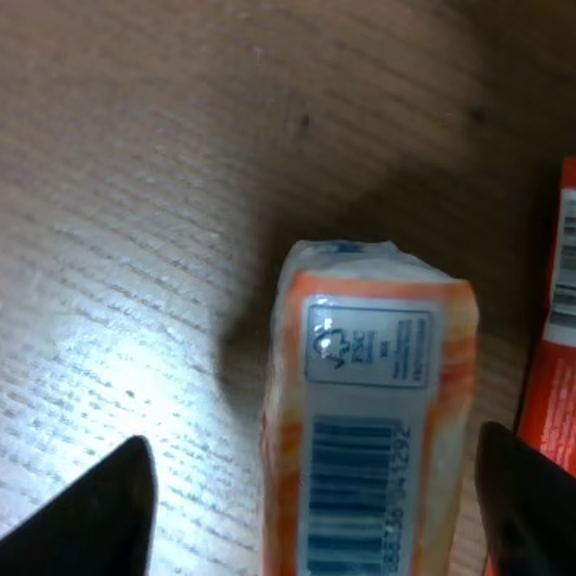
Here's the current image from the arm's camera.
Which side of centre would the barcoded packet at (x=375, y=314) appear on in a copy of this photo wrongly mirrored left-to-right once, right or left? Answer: Left.
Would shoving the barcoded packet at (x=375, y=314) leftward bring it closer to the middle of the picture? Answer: Yes.
